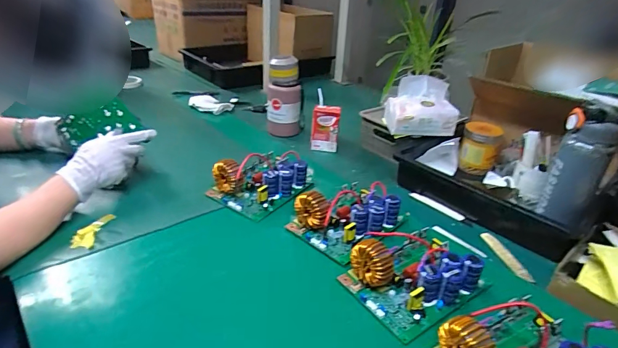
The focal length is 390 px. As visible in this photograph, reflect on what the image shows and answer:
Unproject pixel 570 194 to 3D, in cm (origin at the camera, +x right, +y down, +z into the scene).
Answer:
(45.8, 3.6, 68.2)

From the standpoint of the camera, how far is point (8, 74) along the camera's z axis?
864 millimetres

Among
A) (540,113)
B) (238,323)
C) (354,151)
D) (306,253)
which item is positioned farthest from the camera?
(354,151)

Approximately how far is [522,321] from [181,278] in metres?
0.50

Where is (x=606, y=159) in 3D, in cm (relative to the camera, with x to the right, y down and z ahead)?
(48.6, -2.4, 63.7)

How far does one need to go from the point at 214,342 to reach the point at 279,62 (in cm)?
75.0

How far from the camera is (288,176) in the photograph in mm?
800

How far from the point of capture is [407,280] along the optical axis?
0.57 meters

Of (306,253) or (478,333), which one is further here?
(306,253)

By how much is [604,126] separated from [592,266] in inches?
8.88

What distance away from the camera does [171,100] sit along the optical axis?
4.636 ft

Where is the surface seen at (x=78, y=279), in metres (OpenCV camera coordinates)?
(-0.335, 0.153, 0.565)

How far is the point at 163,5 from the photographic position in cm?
204.3

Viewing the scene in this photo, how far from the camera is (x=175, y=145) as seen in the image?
1.02m

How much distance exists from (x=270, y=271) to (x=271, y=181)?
7.94 inches

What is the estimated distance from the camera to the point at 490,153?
92.6cm

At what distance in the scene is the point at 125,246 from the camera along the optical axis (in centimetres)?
63.1

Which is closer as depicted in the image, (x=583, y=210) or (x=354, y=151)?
(x=583, y=210)

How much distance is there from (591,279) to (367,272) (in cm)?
35.8

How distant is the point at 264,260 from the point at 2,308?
43.5 centimetres

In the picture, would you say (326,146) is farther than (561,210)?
Yes

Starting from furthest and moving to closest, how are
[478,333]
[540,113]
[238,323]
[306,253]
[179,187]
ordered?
[540,113], [179,187], [306,253], [238,323], [478,333]

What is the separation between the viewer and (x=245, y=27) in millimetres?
2022
